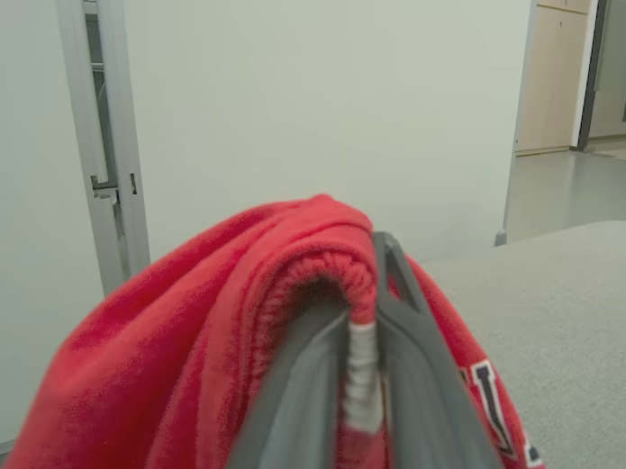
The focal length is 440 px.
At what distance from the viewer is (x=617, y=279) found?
2.025 feet

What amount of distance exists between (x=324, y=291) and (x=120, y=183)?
0.719m

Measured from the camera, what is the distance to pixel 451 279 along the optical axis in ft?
2.065

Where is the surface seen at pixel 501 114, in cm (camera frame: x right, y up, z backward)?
(48.4, 30.7, -108.6)

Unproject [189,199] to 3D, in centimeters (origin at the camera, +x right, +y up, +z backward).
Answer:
(-21.3, 6.1, -78.4)

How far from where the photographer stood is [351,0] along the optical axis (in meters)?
0.808

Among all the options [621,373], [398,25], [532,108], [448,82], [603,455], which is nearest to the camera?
[603,455]

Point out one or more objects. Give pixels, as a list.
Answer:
- shorts [176,388]

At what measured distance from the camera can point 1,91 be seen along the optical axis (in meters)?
0.618

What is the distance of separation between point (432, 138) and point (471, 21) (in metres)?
0.280

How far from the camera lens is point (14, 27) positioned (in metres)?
0.603

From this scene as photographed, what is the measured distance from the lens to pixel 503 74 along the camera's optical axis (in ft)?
3.433

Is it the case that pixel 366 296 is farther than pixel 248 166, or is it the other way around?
pixel 248 166

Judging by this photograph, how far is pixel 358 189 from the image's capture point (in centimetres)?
94.3

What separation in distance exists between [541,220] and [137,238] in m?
1.912

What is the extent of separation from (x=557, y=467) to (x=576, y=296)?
12.05 inches

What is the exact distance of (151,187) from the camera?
749 mm

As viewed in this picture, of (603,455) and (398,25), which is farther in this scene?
(398,25)
